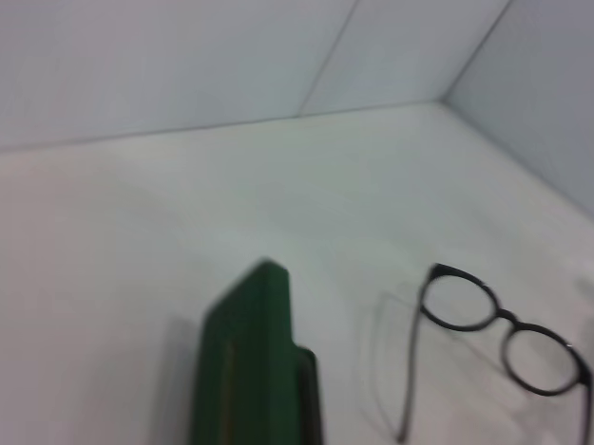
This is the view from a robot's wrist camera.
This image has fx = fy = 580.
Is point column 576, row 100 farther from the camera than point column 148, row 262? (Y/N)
Y
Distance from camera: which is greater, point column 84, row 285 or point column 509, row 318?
point column 509, row 318
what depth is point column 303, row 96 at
25.1 in
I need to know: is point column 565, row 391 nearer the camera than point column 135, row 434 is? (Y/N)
N
